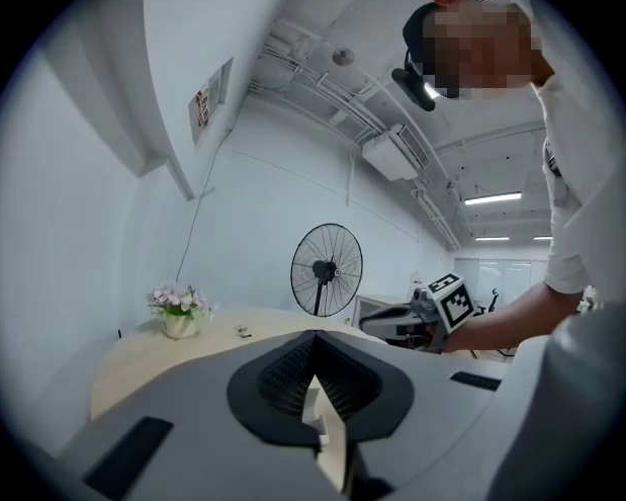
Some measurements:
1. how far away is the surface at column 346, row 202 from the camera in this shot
Approx. 220.6 cm.
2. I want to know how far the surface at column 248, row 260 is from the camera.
Approx. 151.3 cm.
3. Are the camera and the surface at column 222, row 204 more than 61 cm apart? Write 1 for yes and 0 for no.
1
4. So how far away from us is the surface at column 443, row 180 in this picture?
Approx. 272.8 cm.
